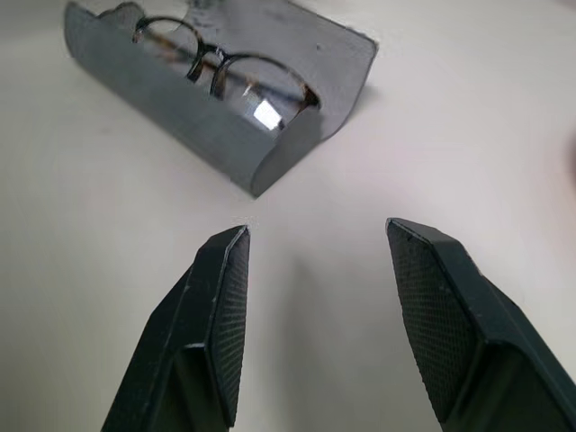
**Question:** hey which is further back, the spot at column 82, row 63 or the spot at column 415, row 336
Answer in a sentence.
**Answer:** Seen from the camera, of the spot at column 82, row 63 and the spot at column 415, row 336 the further one is the spot at column 82, row 63.

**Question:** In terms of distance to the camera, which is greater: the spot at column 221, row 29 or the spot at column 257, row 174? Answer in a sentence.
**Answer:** Depth comparison of the spot at column 221, row 29 and the spot at column 257, row 174: the farther is the spot at column 221, row 29.

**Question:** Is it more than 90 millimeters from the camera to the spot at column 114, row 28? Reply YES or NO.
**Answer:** YES

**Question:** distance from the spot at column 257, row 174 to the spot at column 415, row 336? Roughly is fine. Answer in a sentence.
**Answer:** As the crow flies, the spot at column 257, row 174 to the spot at column 415, row 336 is 108 millimeters.

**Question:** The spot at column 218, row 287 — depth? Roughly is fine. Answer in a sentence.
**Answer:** The camera depth at the spot at column 218, row 287 is 68 millimeters.

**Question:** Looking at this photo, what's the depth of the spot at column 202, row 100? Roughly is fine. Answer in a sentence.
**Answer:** The camera depth at the spot at column 202, row 100 is 177 millimeters.

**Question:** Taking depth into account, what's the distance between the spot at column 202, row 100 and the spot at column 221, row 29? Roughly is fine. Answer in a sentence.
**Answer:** The spot at column 202, row 100 and the spot at column 221, row 29 sit about 113 millimeters from each other.

